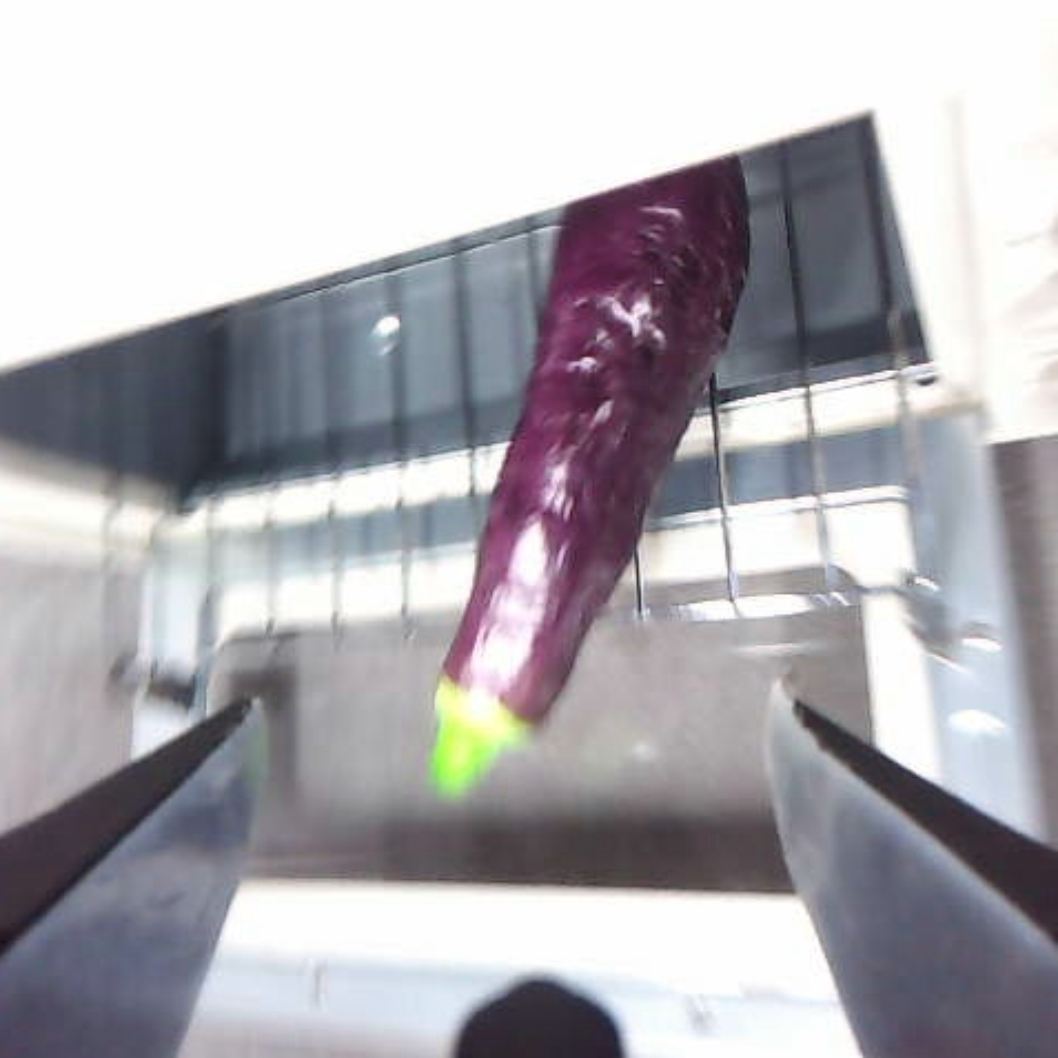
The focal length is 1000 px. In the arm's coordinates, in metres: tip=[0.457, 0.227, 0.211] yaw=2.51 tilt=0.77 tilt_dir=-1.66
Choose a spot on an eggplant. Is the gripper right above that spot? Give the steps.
Eggplant: at (591, 453)
Spot straight below the gripper: (805, 775)
Error right in the image ≈ -0.019 m
Error up in the image ≈ 0.065 m
Image right, in the arm's axes = (cos(yaw), sin(yaw)) = (cos(2.51), sin(2.51)) = (-0.807, 0.590)
Image up, in the arm's axes = (-sin(yaw), cos(yaw)) = (-0.590, -0.807)
Move = error right × image right + error up × image up = -0.019 × (-0.807, 0.590) + 0.065 × (-0.590, -0.807) = (-0.023, -0.064) m
Goal = tip + move = (0.457, 0.227) + (-0.023, -0.064) = (0.434, 0.163) m
Length of the move = √((-0.023)² + (-0.064)²) = 0.068 m
Lined up (within 0.02 m)? 0.068 ≥ 0.02, so no
